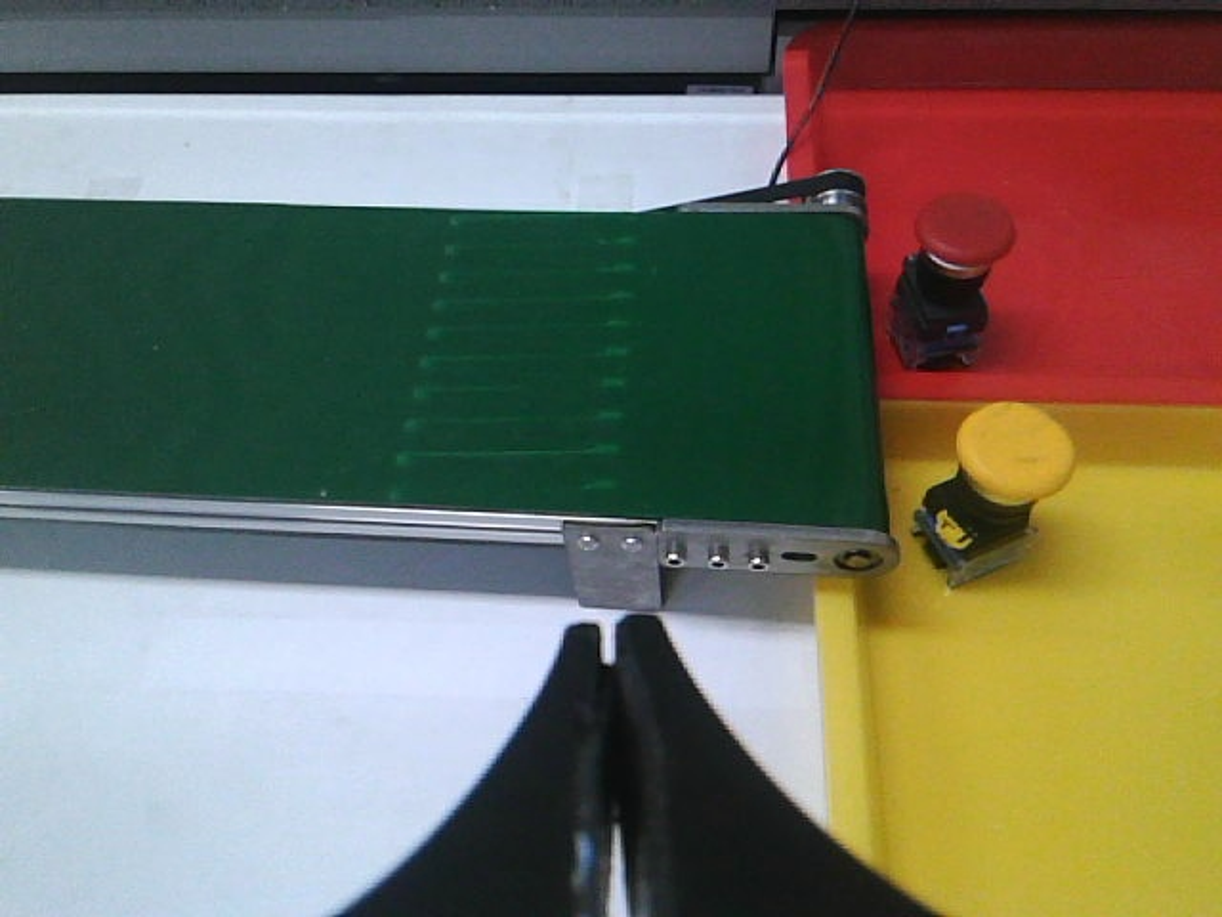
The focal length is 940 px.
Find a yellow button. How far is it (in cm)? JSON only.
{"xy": [1016, 453], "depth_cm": 31.7}
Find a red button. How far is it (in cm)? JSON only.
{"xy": [965, 230], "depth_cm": 37.4}
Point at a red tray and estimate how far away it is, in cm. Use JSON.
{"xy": [1083, 123], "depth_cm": 51.7}
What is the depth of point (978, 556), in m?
0.35
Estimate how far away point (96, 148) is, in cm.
55.7
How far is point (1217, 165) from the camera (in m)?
0.49
